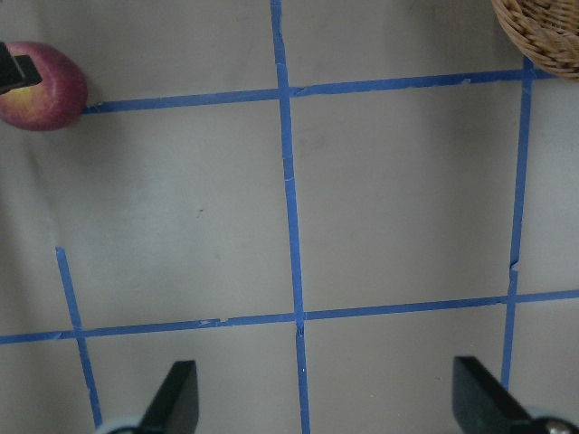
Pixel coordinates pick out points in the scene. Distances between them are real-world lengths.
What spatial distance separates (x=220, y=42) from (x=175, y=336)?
0.31m

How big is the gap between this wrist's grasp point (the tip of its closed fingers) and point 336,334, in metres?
0.32

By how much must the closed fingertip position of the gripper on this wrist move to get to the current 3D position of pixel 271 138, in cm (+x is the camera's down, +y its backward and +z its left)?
(-13.6, -25.0, 3.1)

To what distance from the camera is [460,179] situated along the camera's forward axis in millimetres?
426

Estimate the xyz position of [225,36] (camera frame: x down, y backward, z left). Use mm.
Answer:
(-167, -385, 60)

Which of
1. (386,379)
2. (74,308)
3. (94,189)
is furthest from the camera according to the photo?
(386,379)

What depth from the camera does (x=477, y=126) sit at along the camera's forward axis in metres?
0.41

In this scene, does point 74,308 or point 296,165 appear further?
point 74,308

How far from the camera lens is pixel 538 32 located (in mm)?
365

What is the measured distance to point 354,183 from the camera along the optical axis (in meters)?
0.42

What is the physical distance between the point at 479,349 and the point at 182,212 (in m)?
0.37

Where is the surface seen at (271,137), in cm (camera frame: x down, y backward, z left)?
(-7.9, -41.1, 1.8)

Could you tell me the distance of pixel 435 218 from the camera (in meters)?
0.44

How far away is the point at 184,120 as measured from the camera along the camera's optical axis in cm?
40.4

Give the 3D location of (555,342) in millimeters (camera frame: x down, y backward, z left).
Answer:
(143, -482, -306)

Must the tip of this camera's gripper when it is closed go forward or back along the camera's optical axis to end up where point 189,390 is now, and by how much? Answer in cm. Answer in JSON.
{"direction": "back", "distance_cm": 2.5}

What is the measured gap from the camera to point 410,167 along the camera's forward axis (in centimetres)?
42.2

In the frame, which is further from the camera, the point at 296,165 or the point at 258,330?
the point at 258,330

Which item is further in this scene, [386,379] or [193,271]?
[386,379]

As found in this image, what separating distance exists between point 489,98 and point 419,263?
17.9 centimetres

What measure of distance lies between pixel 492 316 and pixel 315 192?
9.73 inches

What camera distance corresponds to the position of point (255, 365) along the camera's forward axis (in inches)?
18.94

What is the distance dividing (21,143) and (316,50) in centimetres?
29.8

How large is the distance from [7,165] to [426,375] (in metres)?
0.50

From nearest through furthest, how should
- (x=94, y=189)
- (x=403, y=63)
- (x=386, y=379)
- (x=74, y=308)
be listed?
(x=403, y=63), (x=94, y=189), (x=74, y=308), (x=386, y=379)

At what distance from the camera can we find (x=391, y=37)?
38.8 cm

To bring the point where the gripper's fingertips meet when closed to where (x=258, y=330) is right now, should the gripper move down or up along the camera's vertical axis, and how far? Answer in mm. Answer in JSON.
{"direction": "down", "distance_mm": 67}
